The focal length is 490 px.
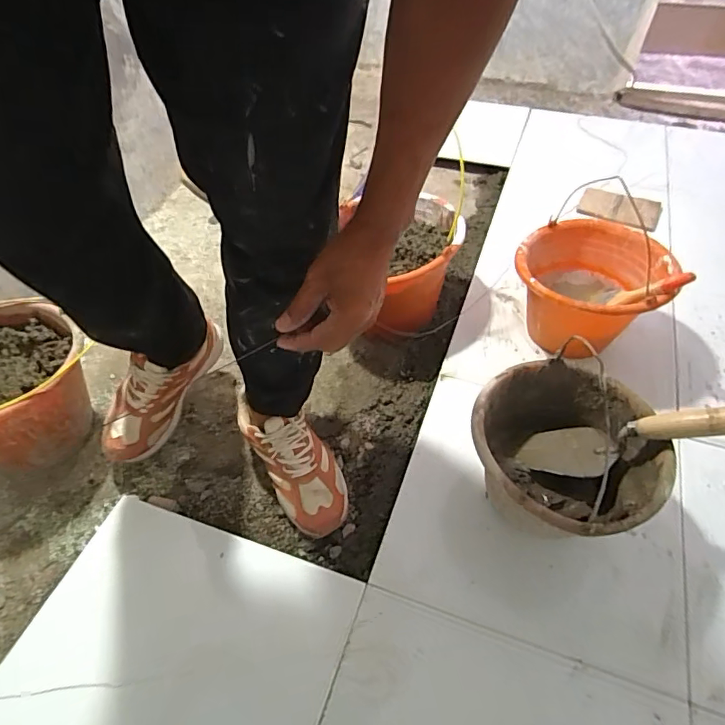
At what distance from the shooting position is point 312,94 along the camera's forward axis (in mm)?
434

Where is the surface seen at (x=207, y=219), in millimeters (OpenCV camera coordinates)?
(-407, -366, 1309)

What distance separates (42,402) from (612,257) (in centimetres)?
100.2

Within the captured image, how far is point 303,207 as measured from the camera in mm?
485

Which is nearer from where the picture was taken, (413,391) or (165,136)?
(413,391)

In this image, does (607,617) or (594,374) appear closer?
(607,617)

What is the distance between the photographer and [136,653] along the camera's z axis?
608 mm

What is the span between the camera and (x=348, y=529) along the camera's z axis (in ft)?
2.43

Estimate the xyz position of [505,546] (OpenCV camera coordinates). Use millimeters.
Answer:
(206, 268, 704)

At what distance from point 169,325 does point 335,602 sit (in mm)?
443

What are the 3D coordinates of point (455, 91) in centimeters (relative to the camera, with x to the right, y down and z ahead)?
(7.3, -21.4, 41.4)

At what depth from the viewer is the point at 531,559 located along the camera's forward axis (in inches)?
26.69

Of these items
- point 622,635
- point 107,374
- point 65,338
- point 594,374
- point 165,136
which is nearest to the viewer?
point 622,635

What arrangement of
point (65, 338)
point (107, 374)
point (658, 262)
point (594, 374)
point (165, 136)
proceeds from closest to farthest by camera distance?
point (594, 374)
point (65, 338)
point (658, 262)
point (107, 374)
point (165, 136)

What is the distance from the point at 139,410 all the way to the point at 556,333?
741mm

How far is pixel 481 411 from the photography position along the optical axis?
0.66 meters

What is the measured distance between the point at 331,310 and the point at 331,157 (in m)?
0.15

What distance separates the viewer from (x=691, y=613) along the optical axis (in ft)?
2.11

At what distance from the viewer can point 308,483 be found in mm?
738

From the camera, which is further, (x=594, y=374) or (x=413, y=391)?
(x=413, y=391)

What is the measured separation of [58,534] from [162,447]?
204 millimetres

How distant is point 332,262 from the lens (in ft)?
1.53

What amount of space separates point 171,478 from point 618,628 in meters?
0.70
